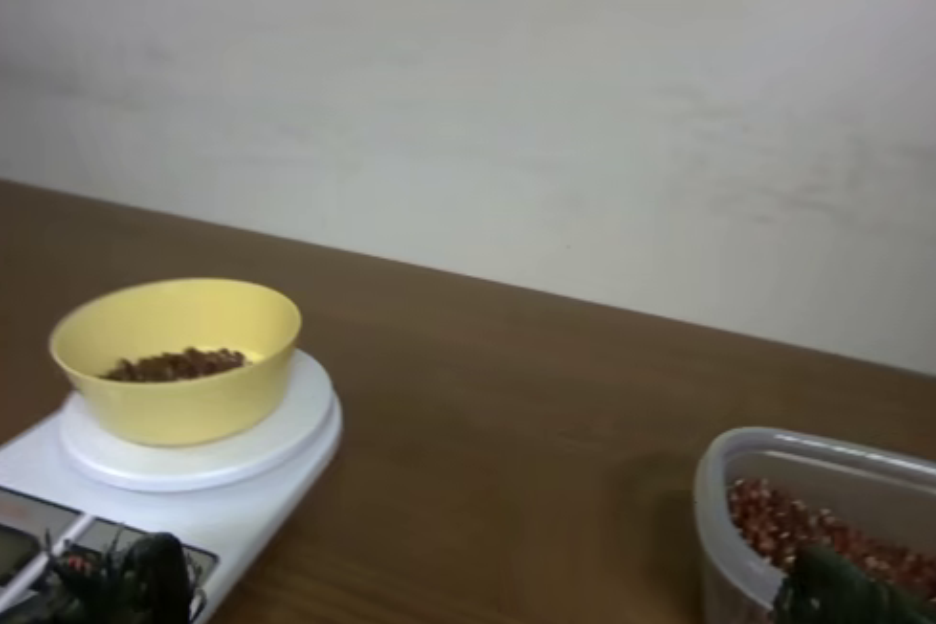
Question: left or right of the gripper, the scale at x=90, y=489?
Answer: Left.

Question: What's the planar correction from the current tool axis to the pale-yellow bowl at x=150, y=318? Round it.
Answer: 0.20 metres left, 0.07 metres down.

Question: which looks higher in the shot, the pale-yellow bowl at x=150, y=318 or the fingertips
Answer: The pale-yellow bowl at x=150, y=318.

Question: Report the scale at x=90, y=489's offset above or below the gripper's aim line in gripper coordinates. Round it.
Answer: 0.12 metres down.

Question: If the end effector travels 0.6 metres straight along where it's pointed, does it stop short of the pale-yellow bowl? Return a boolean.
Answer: False

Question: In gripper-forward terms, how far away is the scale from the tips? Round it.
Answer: Approx. 0.17 metres.

